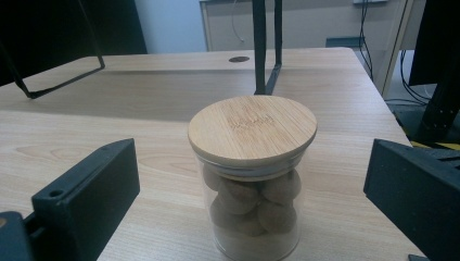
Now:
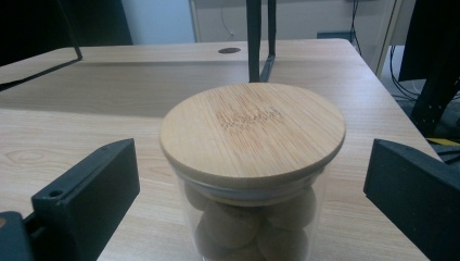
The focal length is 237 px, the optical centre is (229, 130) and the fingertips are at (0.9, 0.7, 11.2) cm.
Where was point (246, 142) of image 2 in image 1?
[247, 138]
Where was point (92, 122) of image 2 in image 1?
[119, 125]
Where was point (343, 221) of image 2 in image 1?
[330, 206]
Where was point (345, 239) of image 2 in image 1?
[329, 219]
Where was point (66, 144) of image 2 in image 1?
[99, 143]
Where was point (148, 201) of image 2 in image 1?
[170, 190]
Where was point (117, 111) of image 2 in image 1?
[139, 115]
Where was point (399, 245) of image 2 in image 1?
[373, 224]
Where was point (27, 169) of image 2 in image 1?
[69, 163]
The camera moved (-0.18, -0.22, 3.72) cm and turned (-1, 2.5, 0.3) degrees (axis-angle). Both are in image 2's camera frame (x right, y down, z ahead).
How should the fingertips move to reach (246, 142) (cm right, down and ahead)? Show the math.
In image 1: (247, 138)
Lens distortion: small
With the camera's turn undone = (247, 138) rotated by (1, -2.5, -0.3) degrees = (237, 134)
Shift in x = 237 - 246 = -9 px, too small to triangulate
Depth by eye ≈ 7.9 cm
Right of the camera = (x - centre x) * depth / focal length = (246 - 229) * 7.9 / 237 = 0.6 cm
Down from the camera = (y - centre y) * depth / focal length = (142 - 130) * 7.9 / 237 = 0.4 cm
From the fingertips = (right, down, depth) - fingertips = (0.6, 0.4, 7.9) - (0.9, 0.7, 11.2) = (-0.3, -0.3, -3.3) cm
Would closing now pinch that exact spot? maybe
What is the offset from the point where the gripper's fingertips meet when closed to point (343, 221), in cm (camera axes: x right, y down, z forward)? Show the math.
In image 1: (330, 206)
Lens distortion: small
With the camera's turn undone = (330, 206) rotated by (1, -2.5, -0.3) degrees = (318, 200)
Shift in x = 318 - 343 = -25 px
Pixels from centre = 318 - 229 = 89 px
Depth = (focal length * move right - pixels from centre * move ahead) / shift = (237 * (-0.18) - 89 * 3.72) / (-25) = (-42.66 - 331.08) / (-25) = -373.74 / (-25) = 14.9 cm
Right of the camera = (x - centre x) * depth / focal length = (343 - 229) * 14.9 / 237 = 7.2 cm
Down from the camera = (y - centre y) * depth / focal length = (221 - 130) * 14.9 / 237 = 5.7 cm
From the fingertips = (right, down, depth) - fingertips = (7.2, 5.7, 14.9) - (0.9, 0.7, 11.2) = (6.3, 5.0, 3.7) cm
Would closing now pinch that exact spot? no
